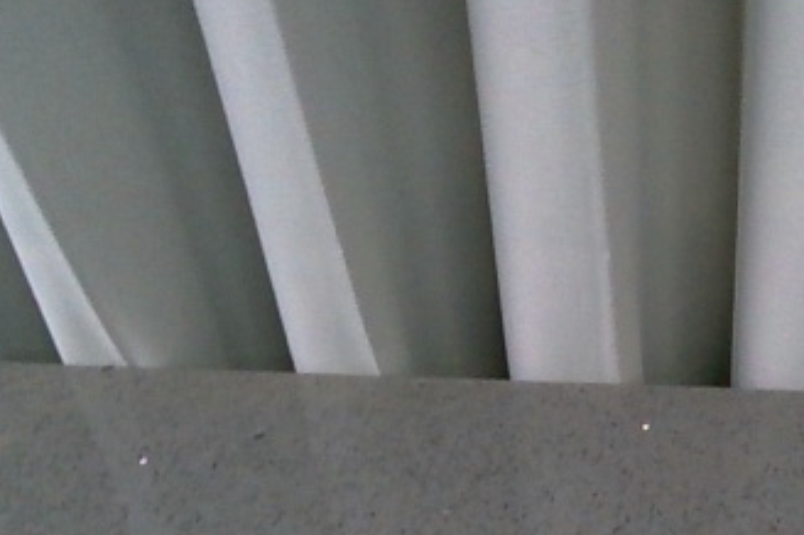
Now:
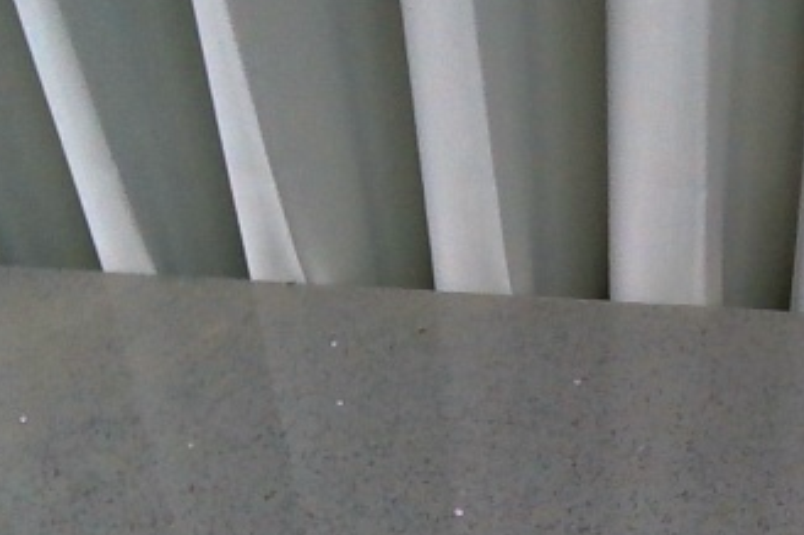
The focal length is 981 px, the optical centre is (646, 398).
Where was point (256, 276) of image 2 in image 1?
[66, 358]
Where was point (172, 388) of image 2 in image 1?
out of view
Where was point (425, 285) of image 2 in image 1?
[278, 364]
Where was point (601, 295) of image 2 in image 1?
[496, 371]
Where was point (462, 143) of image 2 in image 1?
[291, 199]
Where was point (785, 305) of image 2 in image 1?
[724, 372]
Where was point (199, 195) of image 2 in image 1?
out of view
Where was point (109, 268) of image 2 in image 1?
out of view
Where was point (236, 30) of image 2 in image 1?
out of view
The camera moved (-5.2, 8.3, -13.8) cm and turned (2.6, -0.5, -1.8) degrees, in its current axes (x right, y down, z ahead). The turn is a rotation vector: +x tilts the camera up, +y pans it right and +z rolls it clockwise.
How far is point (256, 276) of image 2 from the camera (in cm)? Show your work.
Same point in image 1: (66, 358)
Lens distortion: small
Corrected for the turn = (66, 358) rotated by (-2.6, 0.5, 1.8) degrees = (79, 385)
Shift in x = 79 − 256 = -177 px
Pixels from centre = 79 − 646 = -567 px
Depth = (focal length × move right − pixels from centre × move ahead) ÷ shift = (981 × (-5.2) − (-567) × (-13.8)) ÷ (-177) = (-5101.2 − 7824.6) ÷ (-177) = -12925.8 ÷ (-177) = 73.0 cm
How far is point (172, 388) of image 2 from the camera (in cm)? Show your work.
Same point in image 1: out of view, so can't triangulate
Depth ≈ 59.2 cm
